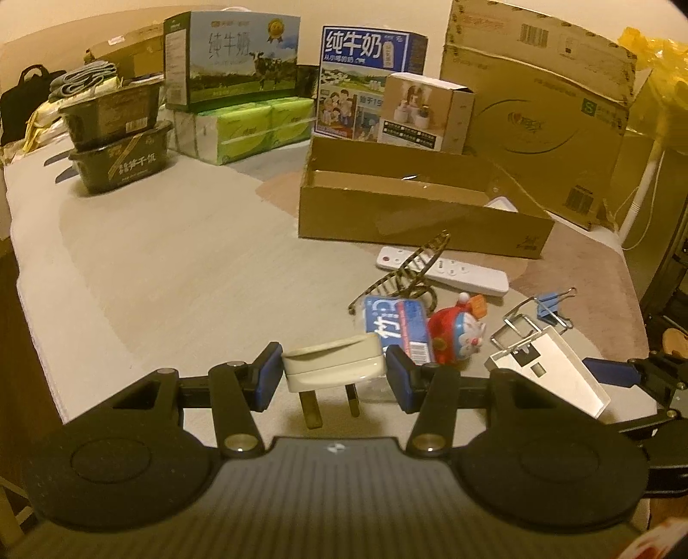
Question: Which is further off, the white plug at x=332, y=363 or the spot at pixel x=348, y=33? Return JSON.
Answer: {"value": "spot at pixel x=348, y=33"}

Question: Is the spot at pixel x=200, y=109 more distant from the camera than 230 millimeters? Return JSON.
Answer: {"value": true}

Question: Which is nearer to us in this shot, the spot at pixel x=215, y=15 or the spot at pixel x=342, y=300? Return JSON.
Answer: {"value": "spot at pixel x=342, y=300"}

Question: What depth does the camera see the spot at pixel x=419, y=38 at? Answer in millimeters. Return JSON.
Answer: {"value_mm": 513}

